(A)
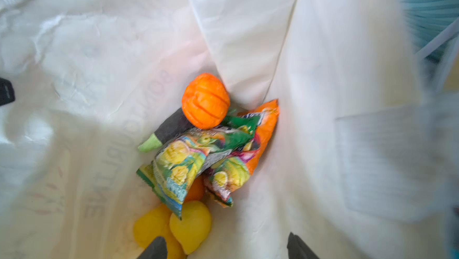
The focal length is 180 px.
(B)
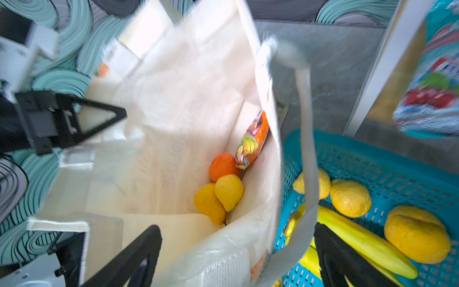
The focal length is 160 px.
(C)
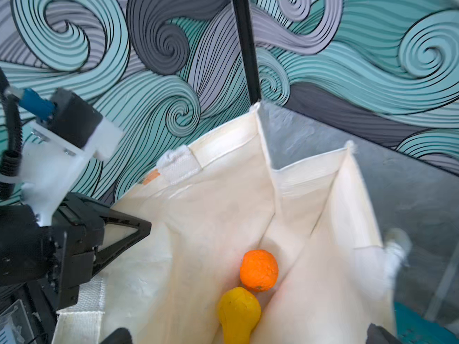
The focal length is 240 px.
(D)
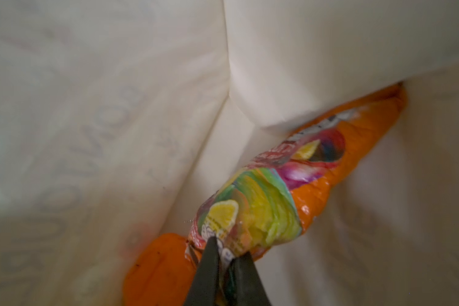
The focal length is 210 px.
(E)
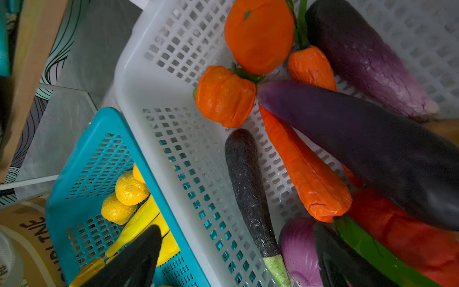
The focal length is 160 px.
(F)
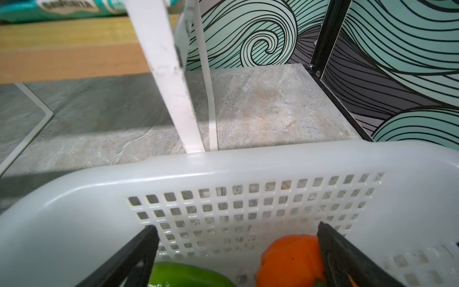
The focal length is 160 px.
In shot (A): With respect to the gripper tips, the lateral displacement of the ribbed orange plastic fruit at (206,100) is 21 millimeters to the left.
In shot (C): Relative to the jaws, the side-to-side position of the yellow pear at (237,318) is 9 millimeters to the left.
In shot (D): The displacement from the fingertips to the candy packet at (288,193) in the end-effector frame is 30 millimeters to the right, 22 millimeters up and 8 millimeters forward.
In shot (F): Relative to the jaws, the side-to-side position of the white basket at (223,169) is 6 millimeters to the left.
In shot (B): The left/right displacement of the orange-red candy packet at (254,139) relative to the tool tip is 36 millimeters to the right.
